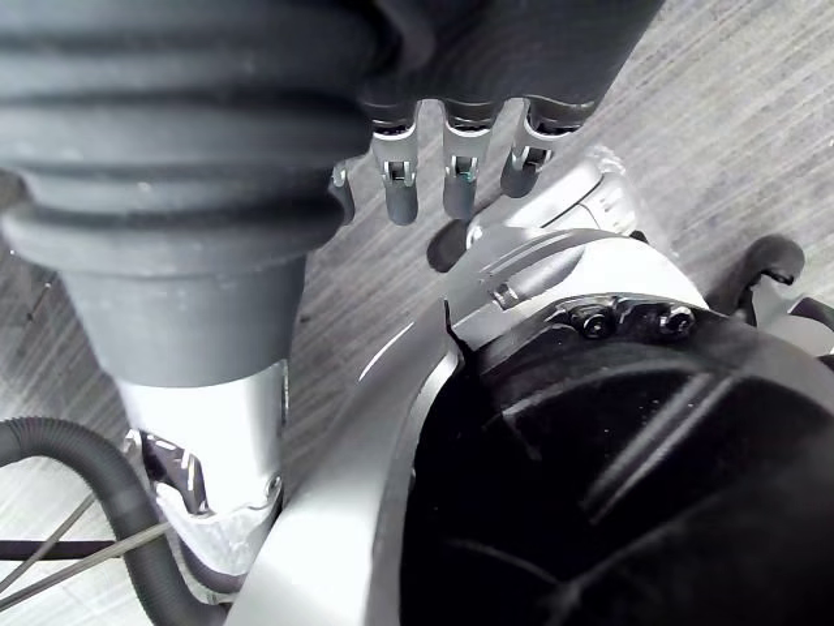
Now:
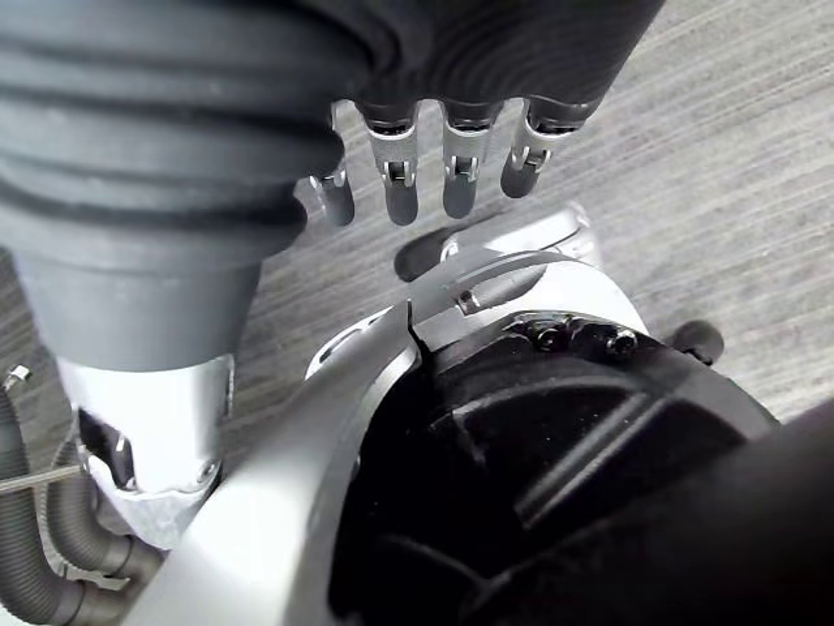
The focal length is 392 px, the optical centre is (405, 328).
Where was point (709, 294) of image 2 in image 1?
[775, 203]
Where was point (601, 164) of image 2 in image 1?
[619, 97]
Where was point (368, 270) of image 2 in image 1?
[404, 270]
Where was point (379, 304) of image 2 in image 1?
[422, 300]
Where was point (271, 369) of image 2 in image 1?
[339, 382]
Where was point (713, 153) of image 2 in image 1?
[744, 48]
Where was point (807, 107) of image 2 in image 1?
out of view
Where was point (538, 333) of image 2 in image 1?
moved
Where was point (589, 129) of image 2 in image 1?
hidden
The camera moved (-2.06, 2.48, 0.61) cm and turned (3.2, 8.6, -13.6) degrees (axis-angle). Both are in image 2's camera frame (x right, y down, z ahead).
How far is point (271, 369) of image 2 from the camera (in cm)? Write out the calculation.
In image 1: (339, 382)
Lens distortion: small
With the camera's turn undone = (339, 382) rotated by (-3.2, -8.6, 13.6) degrees = (262, 382)
Shift in y = 382 - 369 = 13 px
Pixels from centre = 382 - 328 = 54 px
Depth = (focal length * move down - pixels from centre * move ahead) / shift = (392 * 2.48 - 54 * 0.61) / 13 = (972.16 - 32.94) / 13 = 939.22 / 13 = 72.2 cm
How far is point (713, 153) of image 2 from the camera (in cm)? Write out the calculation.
In image 1: (744, 48)
Lens distortion: too large to triangulate
Estimated depth ≈ 51.0 cm
